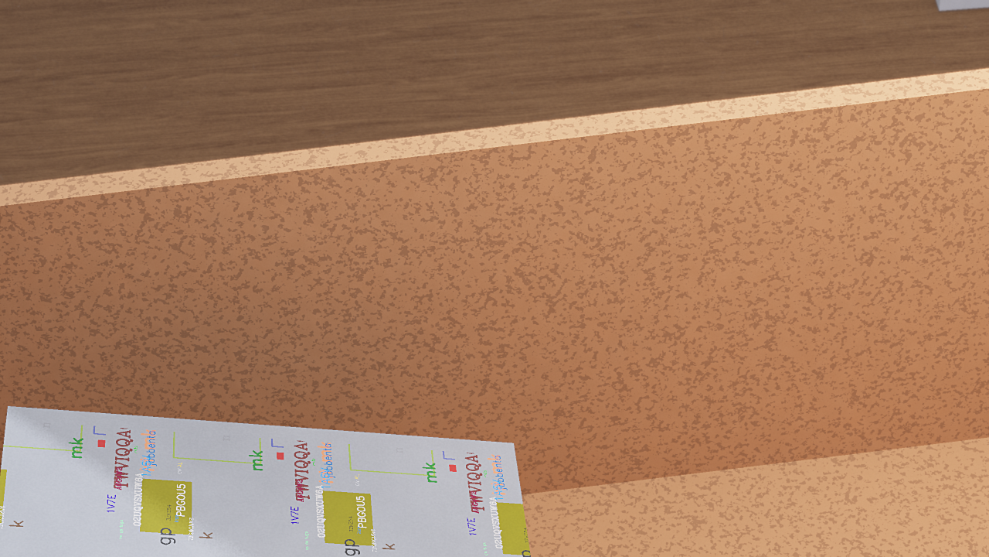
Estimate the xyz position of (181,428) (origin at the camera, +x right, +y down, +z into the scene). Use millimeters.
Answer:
(-101, 48, 655)

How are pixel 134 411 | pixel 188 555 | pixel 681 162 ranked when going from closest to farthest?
pixel 188 555 < pixel 681 162 < pixel 134 411

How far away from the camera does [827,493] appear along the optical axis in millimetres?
779

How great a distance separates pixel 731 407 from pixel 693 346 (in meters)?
0.04

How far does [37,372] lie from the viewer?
0.73 meters

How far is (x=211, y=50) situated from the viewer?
274.0 centimetres

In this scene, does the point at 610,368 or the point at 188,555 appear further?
the point at 610,368

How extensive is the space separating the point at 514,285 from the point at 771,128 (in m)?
0.11

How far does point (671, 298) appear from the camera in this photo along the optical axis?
0.73m

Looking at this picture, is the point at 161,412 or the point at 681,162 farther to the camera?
the point at 161,412

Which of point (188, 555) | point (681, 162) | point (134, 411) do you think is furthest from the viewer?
point (134, 411)

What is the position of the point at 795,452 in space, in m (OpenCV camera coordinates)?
(0.117, 0.067, 0.791)

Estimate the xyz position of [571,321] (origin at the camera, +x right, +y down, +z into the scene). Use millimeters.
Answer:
(28, 16, 737)

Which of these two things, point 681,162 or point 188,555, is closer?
point 188,555

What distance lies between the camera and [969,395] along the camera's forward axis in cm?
78.0

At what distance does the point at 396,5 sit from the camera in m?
2.79

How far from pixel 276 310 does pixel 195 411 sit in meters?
0.06

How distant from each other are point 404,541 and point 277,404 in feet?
0.42

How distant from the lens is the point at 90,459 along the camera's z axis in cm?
63.7

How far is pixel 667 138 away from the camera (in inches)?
27.15

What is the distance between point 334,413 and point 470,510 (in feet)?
0.38

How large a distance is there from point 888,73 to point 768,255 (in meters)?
1.91

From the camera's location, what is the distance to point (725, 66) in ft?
8.58
